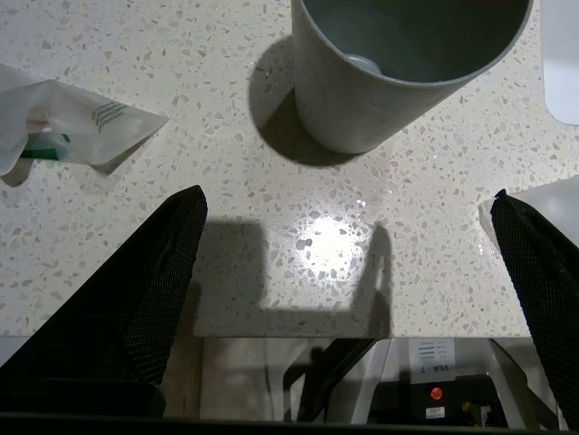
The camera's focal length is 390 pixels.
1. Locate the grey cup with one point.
(403,67)
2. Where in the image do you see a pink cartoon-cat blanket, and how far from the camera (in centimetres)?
I can't see the pink cartoon-cat blanket here.
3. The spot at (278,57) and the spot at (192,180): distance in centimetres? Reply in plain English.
The vector from the spot at (278,57) to the spot at (192,180) has a length of 8.6 cm.
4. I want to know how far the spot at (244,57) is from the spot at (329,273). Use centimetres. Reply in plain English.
Straight-line distance, the spot at (244,57) to the spot at (329,273): 13.0 cm.
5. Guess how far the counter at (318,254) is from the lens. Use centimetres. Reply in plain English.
From the viewpoint of this photo, the counter at (318,254) is 21.1 cm away.
